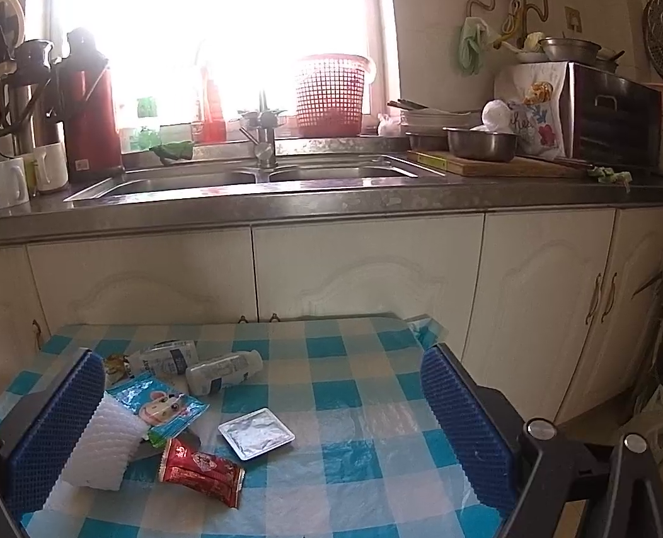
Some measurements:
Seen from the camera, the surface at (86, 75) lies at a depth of twenty-eight inches.
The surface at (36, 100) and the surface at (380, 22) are forty-one inches apart.
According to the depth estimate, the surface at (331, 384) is nineteen inches from the camera.
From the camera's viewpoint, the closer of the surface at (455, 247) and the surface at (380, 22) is the surface at (455, 247).
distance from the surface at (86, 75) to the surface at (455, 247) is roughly thirty-six inches
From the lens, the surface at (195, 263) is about twenty-three inches away.
